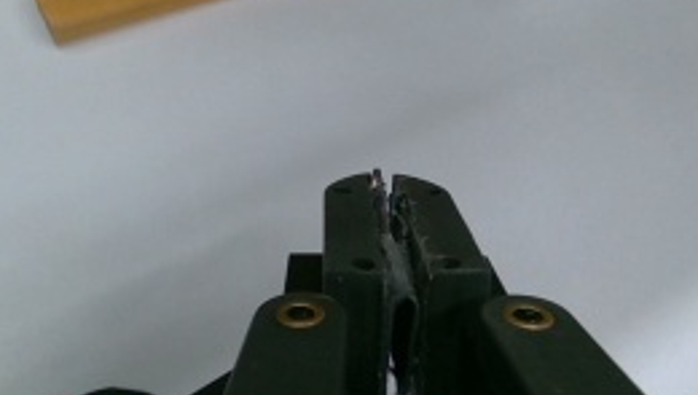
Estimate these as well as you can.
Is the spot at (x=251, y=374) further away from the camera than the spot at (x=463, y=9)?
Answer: nope
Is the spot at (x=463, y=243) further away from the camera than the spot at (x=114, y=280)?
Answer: nope
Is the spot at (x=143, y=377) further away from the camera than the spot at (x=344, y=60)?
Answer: nope
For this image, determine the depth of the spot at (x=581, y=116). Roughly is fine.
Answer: 224 mm
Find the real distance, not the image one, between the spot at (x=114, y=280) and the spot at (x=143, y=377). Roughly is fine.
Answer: 29 mm
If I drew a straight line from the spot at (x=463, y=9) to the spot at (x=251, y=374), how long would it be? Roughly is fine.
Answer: 208 mm
